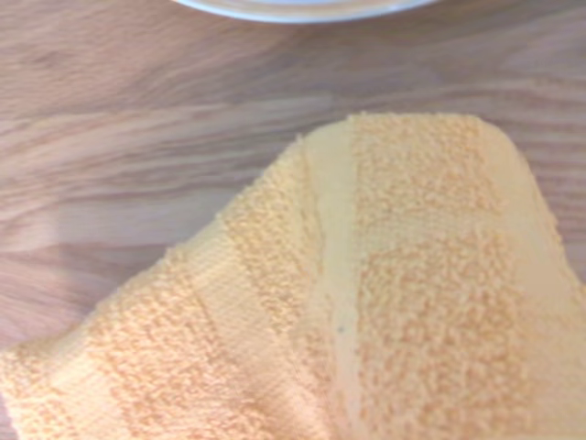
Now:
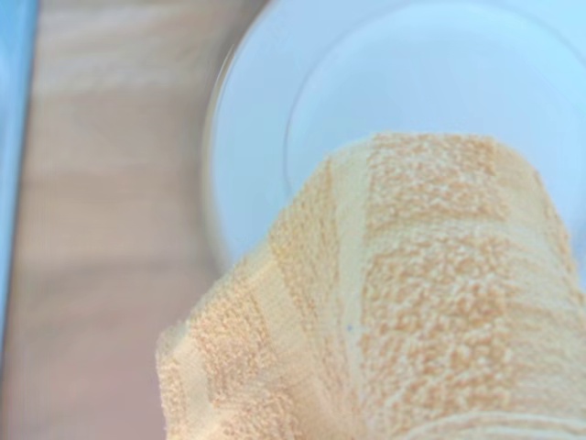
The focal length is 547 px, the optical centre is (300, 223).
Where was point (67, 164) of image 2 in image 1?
out of view
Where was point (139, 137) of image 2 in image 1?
out of view
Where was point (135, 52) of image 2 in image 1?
out of view
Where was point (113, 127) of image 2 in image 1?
out of view
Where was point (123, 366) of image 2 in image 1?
out of view
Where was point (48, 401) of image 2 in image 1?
out of view
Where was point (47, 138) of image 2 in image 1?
out of view
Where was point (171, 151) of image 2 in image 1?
out of view
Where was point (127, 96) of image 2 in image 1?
out of view
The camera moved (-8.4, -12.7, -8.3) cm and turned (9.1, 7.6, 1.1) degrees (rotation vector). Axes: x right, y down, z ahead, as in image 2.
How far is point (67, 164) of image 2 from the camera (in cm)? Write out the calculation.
Match in image 1: out of view, so can't triangulate
Estimated depth ≈ 31.5 cm
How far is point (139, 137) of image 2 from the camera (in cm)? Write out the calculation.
Match in image 1: out of view, so can't triangulate
Estimated depth ≈ 31.4 cm
